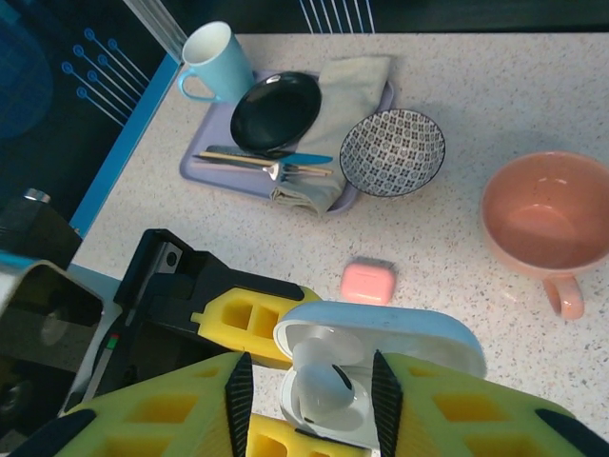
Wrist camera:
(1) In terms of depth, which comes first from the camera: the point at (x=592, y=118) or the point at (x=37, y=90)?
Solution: the point at (x=592, y=118)
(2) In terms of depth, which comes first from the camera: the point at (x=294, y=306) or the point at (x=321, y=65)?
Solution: the point at (x=294, y=306)
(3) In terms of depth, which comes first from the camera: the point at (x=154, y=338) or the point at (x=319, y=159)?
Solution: the point at (x=154, y=338)
